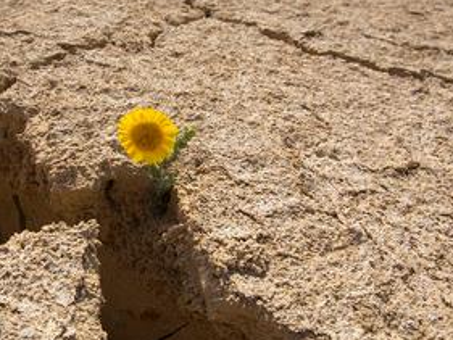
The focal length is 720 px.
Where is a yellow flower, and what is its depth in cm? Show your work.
Pixel: (147, 136)
Edge pixels: (120, 121), (173, 149)
Apparent span = sqrt((173 - 120)**2 + (149 - 121)**2) = 60 px
True span ~ 3.3 cm
Depth = focal length * true span / apparent span = 720 * 3.3 / 60 = 39.6 cm
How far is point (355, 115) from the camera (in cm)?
47.2
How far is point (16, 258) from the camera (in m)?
0.35
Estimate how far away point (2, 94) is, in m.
0.47
